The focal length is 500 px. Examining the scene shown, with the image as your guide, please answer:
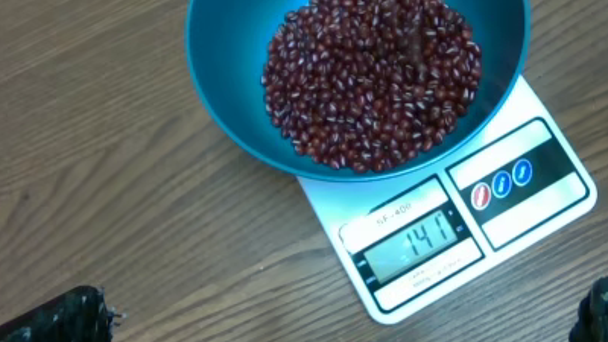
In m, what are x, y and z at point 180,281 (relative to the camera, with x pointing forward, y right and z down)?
(0.324, -0.077, 0.069)

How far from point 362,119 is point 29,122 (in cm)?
25.4

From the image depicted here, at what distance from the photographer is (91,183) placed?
0.353 m

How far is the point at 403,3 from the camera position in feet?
0.941

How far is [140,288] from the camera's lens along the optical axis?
0.328 meters

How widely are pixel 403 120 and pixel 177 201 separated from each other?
0.536 ft

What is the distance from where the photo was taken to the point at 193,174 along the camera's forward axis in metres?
0.341

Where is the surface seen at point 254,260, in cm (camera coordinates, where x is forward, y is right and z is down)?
(31.9, -3.0, 5.6)

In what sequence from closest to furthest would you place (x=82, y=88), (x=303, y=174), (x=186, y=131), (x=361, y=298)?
1. (x=303, y=174)
2. (x=361, y=298)
3. (x=186, y=131)
4. (x=82, y=88)

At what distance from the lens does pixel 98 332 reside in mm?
99

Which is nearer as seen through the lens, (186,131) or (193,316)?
(193,316)

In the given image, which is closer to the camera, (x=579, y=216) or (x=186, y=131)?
(x=579, y=216)

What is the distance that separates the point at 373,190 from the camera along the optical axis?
0.962 feet

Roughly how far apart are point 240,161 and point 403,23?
0.458 feet

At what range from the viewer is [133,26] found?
0.382 metres

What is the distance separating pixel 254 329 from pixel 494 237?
0.503 feet

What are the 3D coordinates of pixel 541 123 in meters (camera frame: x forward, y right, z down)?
(0.285, 0.143, -0.028)

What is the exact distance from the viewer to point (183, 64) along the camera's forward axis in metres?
0.365

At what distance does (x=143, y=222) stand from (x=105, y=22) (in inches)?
6.40

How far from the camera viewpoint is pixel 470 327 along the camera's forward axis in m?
0.285

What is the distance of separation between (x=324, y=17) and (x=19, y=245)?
25.4cm

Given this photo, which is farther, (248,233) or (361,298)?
(248,233)

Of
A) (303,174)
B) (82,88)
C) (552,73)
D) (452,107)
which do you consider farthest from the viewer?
(82,88)
